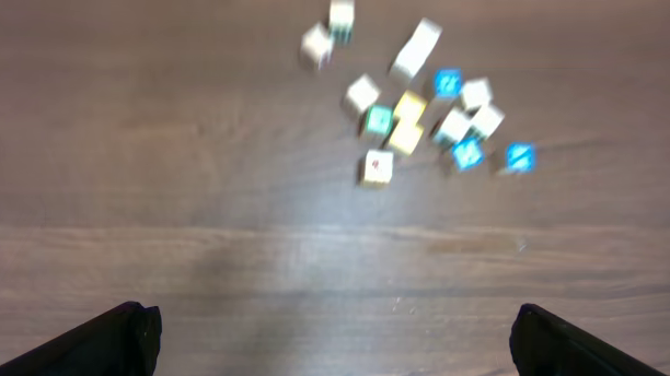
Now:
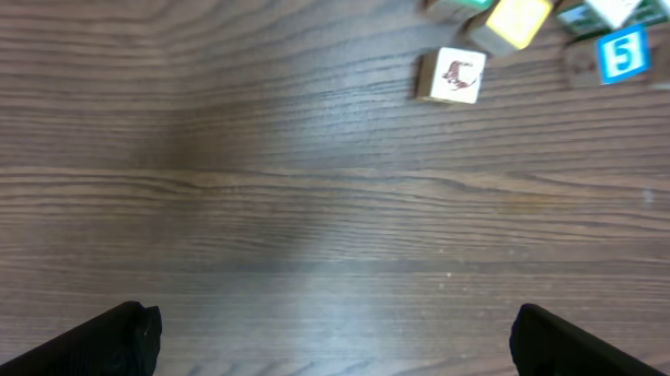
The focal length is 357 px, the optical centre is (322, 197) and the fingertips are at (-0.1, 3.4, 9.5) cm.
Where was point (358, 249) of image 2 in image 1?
[332, 281]
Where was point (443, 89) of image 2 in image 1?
[371, 173]
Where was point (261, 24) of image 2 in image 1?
[270, 146]
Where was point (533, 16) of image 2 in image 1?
[413, 137]
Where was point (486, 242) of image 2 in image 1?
[420, 274]
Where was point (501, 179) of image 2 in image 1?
[421, 231]
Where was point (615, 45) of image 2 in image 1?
[461, 149]
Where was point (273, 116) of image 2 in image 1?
[276, 195]
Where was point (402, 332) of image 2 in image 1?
[371, 349]
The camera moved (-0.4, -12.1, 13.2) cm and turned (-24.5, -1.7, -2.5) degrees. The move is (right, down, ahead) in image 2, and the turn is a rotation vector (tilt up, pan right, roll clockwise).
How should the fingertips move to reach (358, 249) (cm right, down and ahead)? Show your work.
Same point in image 1: (332, 281)
Lens distortion: small
Without the rotation = (332, 281) rotated by (24.5, 1.7, 2.5) degrees = (342, 127)
Shift in y = 127 − 249 = -122 px
Pixels from centre = 127 − 197 = -70 px
Depth = (focal length × move down − pixels from centre × move ahead) / shift = (357 × (-12.1) − (-70) × 13.2) / (-122) = (-4319.7 − (-924)) / (-122) = -3395.7 / (-122) = 27.8 cm
Right of the camera = (x − centre x) × depth / focal length = (358 − 322) × 27.8 / 357 = 2.8 cm
Down from the camera = (y − centre y) × depth / focal length = (249 − 197) × 27.8 / 357 = 4.0 cm
Offset = (right, down, depth) − fingertips = (2.8, 4.0, 27.8) − (-0.1, 3.4, 9.5) = (2.9, 0.6, 18.3) cm
Between the fingers? no
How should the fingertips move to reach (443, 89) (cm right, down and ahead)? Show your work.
Same point in image 1: (371, 173)
Lens distortion: small
Without the rotation = (371, 173) rotated by (24.5, 1.7, 2.5) degrees = (394, 7)
Shift in y = 7 − 89 = -82 px
Pixels from centre = 7 − 197 = -190 px
Depth = (focal length × move down − pixels from centre × move ahead) / shift = (357 × (-12.1) − (-190) × 13.2) / (-82) = (-4319.7 − (-2508)) / (-82) = -1811.7 / (-82) = 22.1 cm
Right of the camera ≈ 7.6 cm
Down from the camera ≈ -6.8 cm
Offset = (right, down, depth) − fingertips = (7.6, -6.8, 22.1) − (-0.1, 3.4, 9.5) = (7.7, -10.2, 12.6) cm
Between the fingers? no
